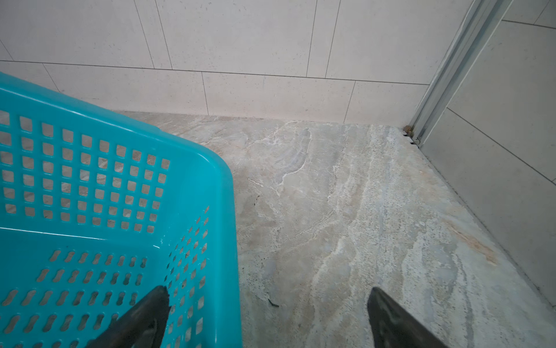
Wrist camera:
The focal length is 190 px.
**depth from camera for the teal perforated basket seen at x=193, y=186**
0.161 metres

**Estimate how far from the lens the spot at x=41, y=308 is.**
0.130 metres

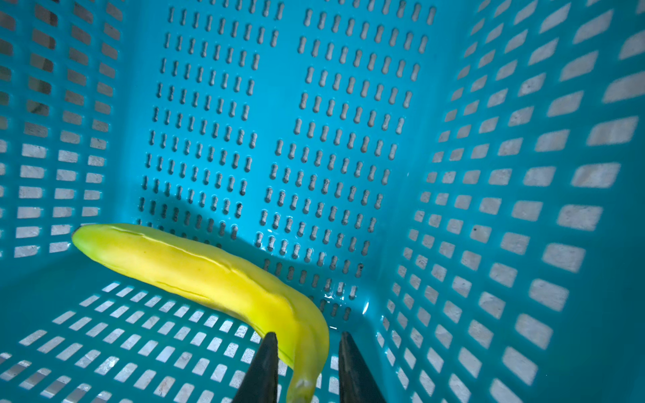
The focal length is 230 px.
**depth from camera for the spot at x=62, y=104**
0.127 metres

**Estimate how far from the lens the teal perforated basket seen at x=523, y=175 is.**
0.083 metres

